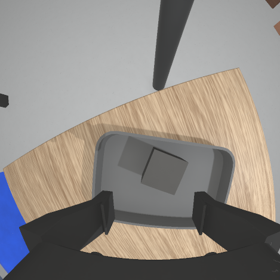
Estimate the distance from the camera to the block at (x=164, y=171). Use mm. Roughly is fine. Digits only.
206
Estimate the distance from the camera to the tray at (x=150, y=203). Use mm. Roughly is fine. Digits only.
261
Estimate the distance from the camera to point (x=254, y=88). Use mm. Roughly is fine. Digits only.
981
